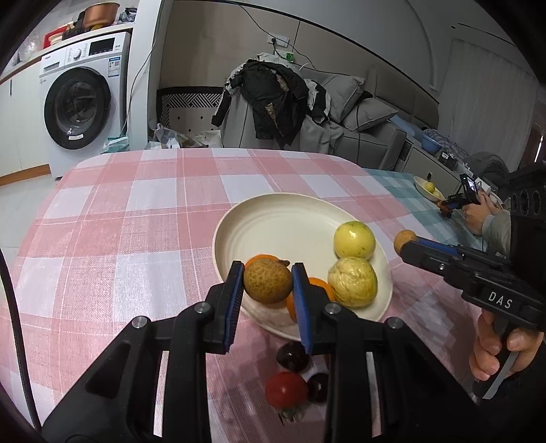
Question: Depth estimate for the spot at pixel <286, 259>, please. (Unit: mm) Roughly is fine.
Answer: 221

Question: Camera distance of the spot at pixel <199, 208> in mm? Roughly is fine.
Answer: 265

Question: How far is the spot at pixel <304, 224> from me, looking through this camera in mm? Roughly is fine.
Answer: 271

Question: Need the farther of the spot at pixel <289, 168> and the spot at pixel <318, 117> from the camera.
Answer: spot at pixel <318, 117>

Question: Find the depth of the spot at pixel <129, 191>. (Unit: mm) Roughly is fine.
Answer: 259

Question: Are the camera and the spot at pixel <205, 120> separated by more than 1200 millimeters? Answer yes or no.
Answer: yes

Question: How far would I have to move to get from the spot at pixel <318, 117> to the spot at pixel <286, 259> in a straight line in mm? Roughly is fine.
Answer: 1091

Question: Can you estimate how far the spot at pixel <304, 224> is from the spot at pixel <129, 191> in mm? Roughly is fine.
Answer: 256

